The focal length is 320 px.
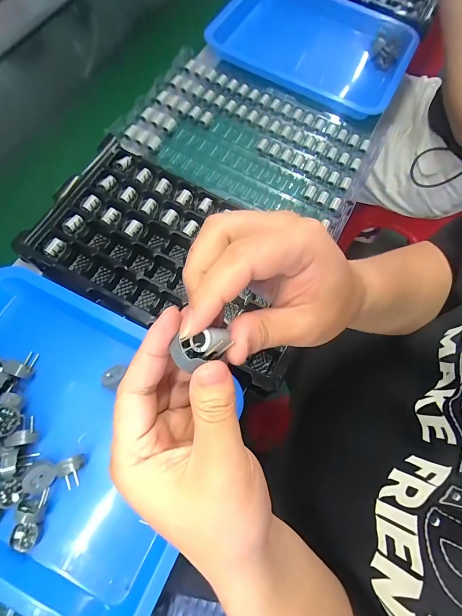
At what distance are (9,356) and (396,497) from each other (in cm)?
40.6

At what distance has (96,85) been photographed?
137.4 cm

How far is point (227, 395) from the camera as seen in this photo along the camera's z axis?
0.16 m

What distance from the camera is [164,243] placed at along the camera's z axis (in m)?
0.42

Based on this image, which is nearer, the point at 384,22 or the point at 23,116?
the point at 384,22

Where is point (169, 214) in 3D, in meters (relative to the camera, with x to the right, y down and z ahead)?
(-0.082, -0.124, 0.429)

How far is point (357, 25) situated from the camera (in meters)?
0.64

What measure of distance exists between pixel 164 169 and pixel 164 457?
0.39 m

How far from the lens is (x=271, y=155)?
1.594 feet

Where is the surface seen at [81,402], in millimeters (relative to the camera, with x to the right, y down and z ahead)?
(-172, 109, 370)

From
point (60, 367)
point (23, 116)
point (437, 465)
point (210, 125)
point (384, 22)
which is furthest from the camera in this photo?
point (23, 116)

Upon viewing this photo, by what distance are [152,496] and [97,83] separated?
5.543 ft

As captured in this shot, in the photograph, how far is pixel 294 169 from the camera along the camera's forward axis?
48.2 cm

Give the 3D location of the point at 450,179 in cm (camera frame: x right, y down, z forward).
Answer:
(47.5, -27.7, 69.3)

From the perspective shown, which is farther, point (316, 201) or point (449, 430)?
point (316, 201)

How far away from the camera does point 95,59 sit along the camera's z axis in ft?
4.30

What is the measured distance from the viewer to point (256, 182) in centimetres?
46.7

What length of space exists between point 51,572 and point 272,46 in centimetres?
110.6

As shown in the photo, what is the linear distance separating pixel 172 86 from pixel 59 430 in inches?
20.72

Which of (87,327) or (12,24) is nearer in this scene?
(87,327)

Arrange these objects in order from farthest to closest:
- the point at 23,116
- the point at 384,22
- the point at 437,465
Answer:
the point at 23,116 > the point at 384,22 > the point at 437,465

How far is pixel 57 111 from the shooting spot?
5.018 ft

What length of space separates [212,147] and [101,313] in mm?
303
